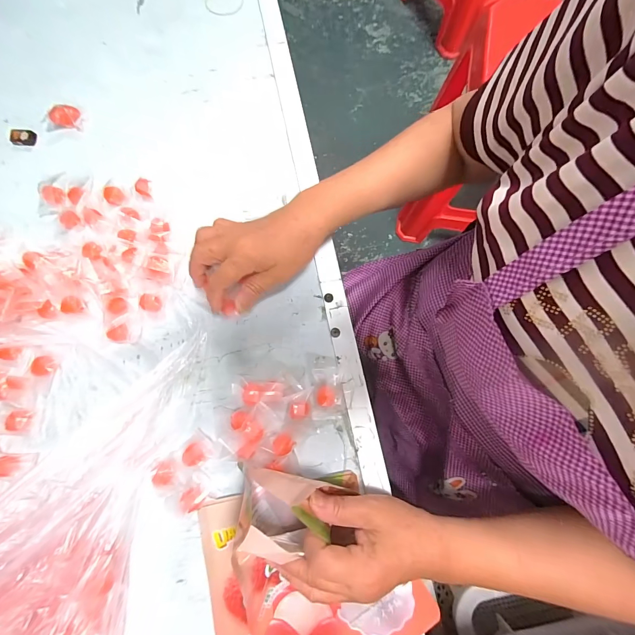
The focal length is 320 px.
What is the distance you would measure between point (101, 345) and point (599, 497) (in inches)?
17.24

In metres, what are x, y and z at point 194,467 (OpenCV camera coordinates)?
(-0.121, 0.148, 0.311)

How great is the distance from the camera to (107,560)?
27.3cm

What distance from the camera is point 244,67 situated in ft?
1.332

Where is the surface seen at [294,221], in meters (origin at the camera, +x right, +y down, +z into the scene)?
(-0.022, -0.089, 0.294)

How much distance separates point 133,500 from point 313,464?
0.160 metres

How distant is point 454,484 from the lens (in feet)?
1.210

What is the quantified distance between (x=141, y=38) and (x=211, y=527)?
597 millimetres

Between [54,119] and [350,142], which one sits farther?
[350,142]

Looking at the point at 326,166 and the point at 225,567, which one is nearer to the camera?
the point at 225,567

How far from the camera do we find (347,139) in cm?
112.6

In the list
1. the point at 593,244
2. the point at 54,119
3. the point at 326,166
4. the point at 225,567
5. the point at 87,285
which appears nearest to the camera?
the point at 593,244

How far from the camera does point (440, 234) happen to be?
40.42 inches

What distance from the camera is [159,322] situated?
0.348 metres

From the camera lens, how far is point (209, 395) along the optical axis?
332mm

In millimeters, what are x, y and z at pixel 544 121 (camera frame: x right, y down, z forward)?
(151, -130, 209)

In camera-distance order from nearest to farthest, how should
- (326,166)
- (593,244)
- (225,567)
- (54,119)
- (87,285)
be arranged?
(593,244), (225,567), (87,285), (54,119), (326,166)

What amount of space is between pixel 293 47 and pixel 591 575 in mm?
1595

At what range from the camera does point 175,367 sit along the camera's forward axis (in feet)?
1.029

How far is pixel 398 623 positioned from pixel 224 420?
240mm

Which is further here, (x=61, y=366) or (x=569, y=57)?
(x=61, y=366)

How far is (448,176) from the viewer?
347 mm

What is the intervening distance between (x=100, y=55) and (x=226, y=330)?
40.9cm
